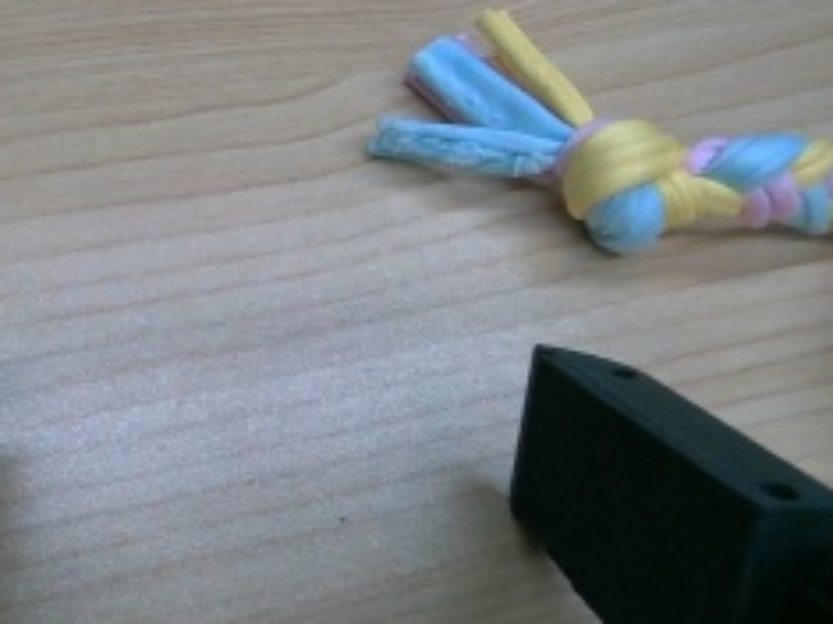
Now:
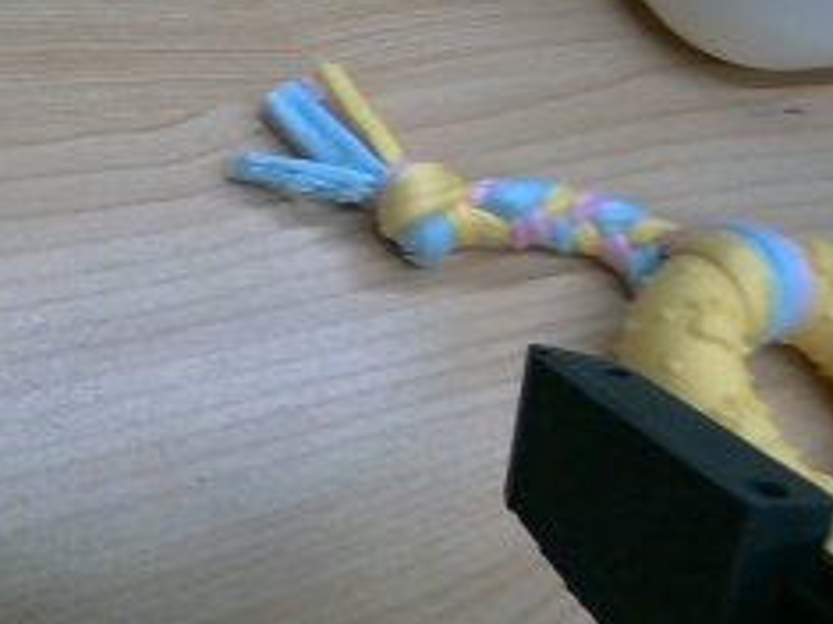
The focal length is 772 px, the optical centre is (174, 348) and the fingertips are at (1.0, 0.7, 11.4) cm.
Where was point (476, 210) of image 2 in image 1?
[699, 179]
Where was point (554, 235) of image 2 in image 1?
[808, 210]
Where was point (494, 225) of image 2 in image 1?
[724, 197]
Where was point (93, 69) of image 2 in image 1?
[208, 38]
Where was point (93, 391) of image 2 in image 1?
[208, 407]
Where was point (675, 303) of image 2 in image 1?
out of view
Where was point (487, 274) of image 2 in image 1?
[710, 263]
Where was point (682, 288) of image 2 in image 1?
out of view
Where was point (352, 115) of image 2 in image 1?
[526, 70]
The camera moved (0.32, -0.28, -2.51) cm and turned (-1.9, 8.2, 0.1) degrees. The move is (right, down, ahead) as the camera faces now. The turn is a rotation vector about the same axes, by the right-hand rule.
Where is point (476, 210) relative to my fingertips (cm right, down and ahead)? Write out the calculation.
Same point in image 1: (699, 179)
Lens distortion: small
Corrected for the turn = (699, 179) rotated by (1.9, -8.2, -0.1) degrees = (554, 166)
Shift in x = 554 - 476 = 78 px
Pixels from centre = 554 - 174 = 380 px
Depth = (focal length * move right - pixels from centre * move ahead) / shift = (772 * 0.32 - 380 * (-2.51)) / 78 = (247.04 - (-953.8)) / 78 = 1200.84 / 78 = 15.4 cm
Right of the camera = (x - centre x) * depth / focal length = (476 - 174) * 15.4 / 772 = 6.0 cm
Down from the camera = (y - centre y) * depth / focal length = (210 - 348) * 15.4 / 772 = -2.8 cm
Offset = (right, down, depth) - fingertips = (6.0, -2.8, 15.4) - (1.0, 0.7, 11.4) = (5.0, -3.5, 4.0) cm
Between the fingers? no
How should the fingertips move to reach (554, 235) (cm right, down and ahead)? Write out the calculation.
Same point in image 1: (808, 210)
Lens distortion: small
Corrected for the turn = (808, 210) rotated by (1.9, -8.2, -0.1) degrees = (644, 197)
Shift in x = 644 - 554 = 90 px
Pixels from centre = 644 - 174 = 470 px
Depth = (focal length * move right - pixels from centre * move ahead) / shift = (772 * 0.32 - 470 * (-2.51)) / 90 = (247.04 - (-1179.7)) / 90 = 1426.74 / 90 = 15.9 cm
Right of the camera = (x - centre x) * depth / focal length = (554 - 174) * 15.9 / 772 = 7.8 cm
Down from the camera = (y - centre y) * depth / focal length = (235 - 348) * 15.9 / 772 = -2.3 cm
Offset = (right, down, depth) - fingertips = (7.8, -2.3, 15.9) - (1.0, 0.7, 11.4) = (6.8, -3.0, 4.5) cm
Between the fingers? no
